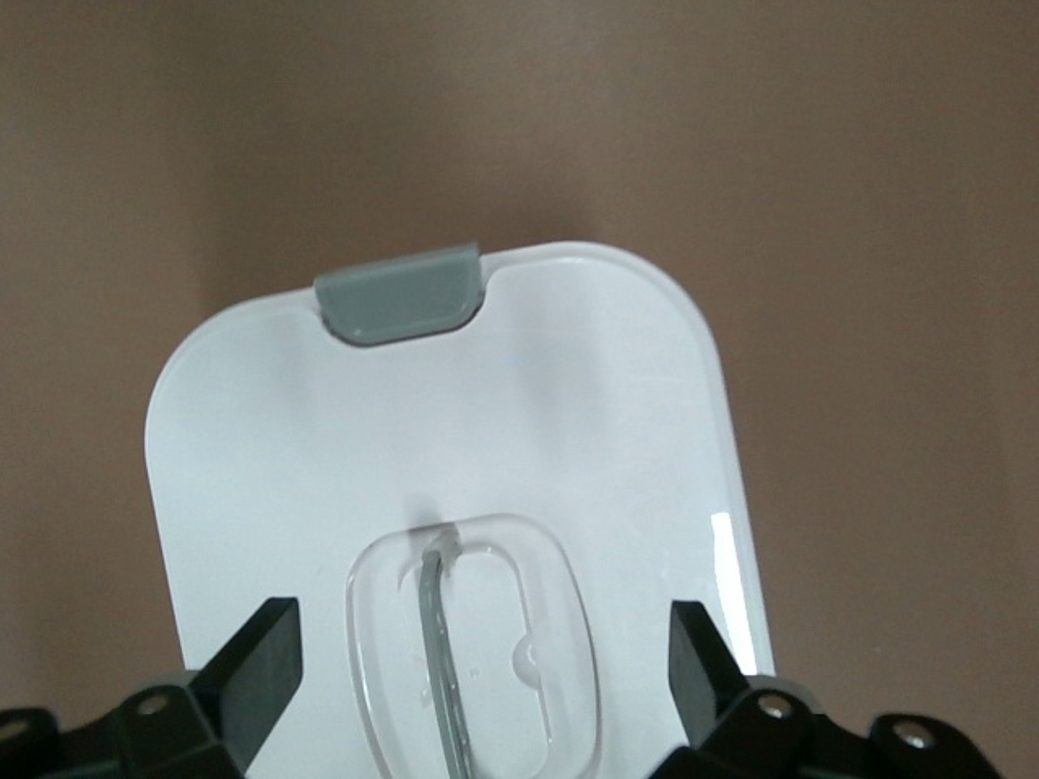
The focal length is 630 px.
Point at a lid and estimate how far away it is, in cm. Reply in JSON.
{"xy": [484, 482], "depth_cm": 24.6}
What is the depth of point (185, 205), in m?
0.40
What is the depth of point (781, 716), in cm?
10.1
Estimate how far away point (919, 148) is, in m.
0.39
